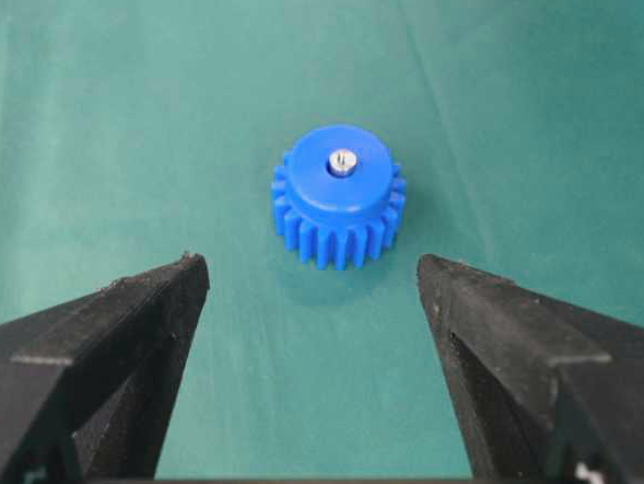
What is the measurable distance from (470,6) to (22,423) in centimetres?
42.1

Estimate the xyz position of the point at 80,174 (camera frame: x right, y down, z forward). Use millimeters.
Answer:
(-127, -35, 371)

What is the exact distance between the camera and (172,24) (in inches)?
16.80

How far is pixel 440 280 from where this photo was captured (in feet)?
0.446

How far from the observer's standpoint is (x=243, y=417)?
311 mm

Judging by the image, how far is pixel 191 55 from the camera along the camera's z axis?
415 mm

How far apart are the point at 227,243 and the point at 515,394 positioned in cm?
26.5

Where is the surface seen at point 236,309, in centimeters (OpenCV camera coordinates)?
(-4.0, 3.2, 33.6)

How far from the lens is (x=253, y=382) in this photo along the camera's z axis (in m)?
0.319

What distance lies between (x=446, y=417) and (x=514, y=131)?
16.8 centimetres

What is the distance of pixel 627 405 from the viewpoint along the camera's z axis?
0.258 ft

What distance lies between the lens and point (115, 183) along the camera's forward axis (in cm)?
36.9

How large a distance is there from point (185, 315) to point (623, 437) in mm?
85

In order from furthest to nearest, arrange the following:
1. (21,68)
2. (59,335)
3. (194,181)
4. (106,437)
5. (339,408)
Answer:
(21,68) > (194,181) > (339,408) > (106,437) > (59,335)

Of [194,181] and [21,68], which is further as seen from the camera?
[21,68]

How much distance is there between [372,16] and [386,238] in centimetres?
16.3

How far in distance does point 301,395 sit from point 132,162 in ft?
0.508

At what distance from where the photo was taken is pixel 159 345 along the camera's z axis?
12.3 centimetres

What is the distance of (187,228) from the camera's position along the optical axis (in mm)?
357

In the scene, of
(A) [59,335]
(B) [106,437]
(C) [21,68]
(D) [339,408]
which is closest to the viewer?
(A) [59,335]

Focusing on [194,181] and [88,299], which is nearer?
[88,299]

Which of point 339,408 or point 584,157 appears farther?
point 584,157

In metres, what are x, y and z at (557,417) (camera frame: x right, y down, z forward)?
(0.028, 0.021, 0.086)
